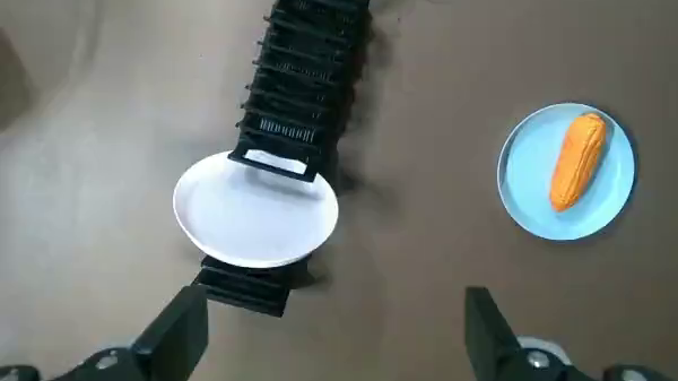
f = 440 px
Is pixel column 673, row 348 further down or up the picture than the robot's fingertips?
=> down
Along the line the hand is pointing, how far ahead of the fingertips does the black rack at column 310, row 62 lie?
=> 40.6 cm
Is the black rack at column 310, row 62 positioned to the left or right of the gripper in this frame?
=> left
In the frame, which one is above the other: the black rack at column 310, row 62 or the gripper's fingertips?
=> the black rack at column 310, row 62
